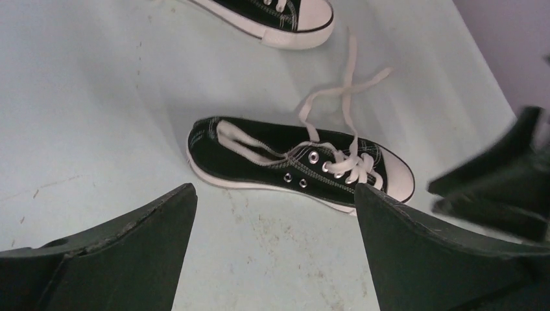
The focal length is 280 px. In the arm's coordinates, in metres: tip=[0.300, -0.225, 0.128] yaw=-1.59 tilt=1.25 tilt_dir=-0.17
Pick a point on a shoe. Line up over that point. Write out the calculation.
Shoe: at (291, 24)
Spot straight below the gripper: (219, 216)
Error right in the image ≈ 0.060 m
Error up in the image ≈ 0.214 m
Image right, in the arm's axes = (cos(yaw), sin(yaw)) = (cos(-1.59), sin(-1.59)) = (-0.019, -1.000)
Image up, in the arm's axes = (-sin(yaw), cos(yaw)) = (1.000, -0.019)
Move = error right × image right + error up × image up = 0.060 × (-0.019, -1.000) + 0.214 × (1.000, -0.019) = (0.213, -0.064) m
Goal = tip + move = (0.300, -0.225) + (0.213, -0.064) = (0.513, -0.289) m
Length of the move = √(0.213² + (-0.064)²) = 0.222 m
Already lined up (within 0.02 m)? 0.222 ≥ 0.02, so no
